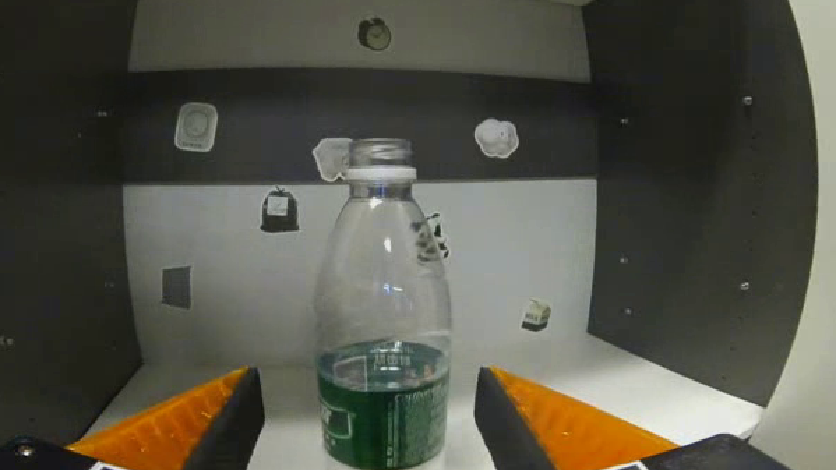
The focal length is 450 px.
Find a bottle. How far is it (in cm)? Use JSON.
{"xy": [385, 342], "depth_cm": 16.8}
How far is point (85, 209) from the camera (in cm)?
29.7
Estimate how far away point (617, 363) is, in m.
0.368
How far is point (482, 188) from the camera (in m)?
0.437
